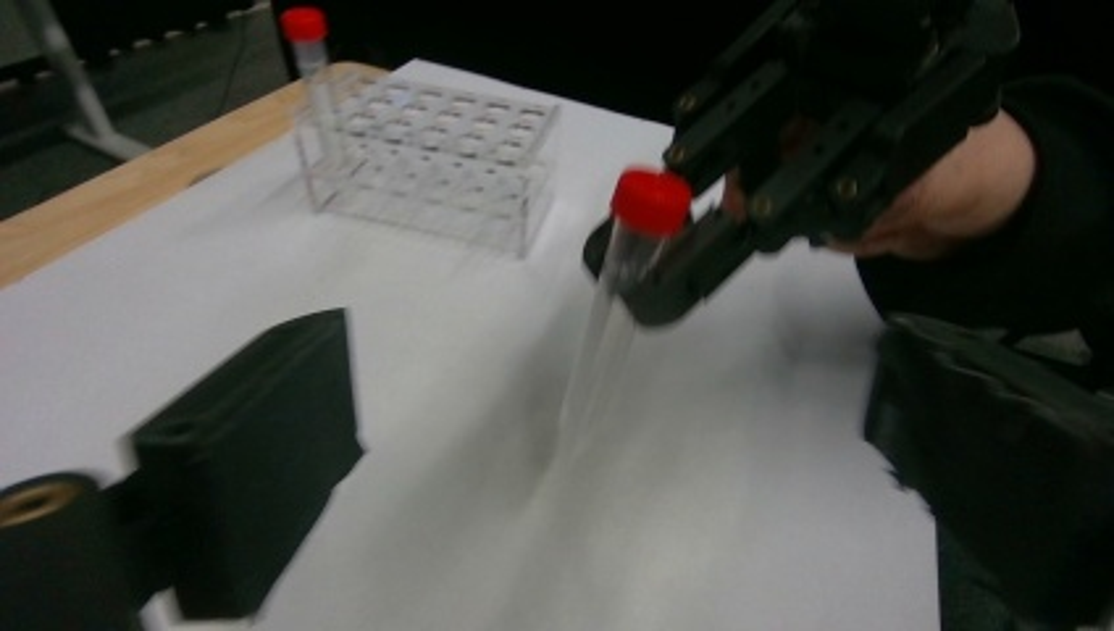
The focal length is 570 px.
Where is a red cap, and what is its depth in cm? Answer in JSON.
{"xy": [652, 201], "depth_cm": 15.4}
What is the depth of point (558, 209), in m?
0.424
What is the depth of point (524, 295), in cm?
35.5
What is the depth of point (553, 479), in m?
0.267
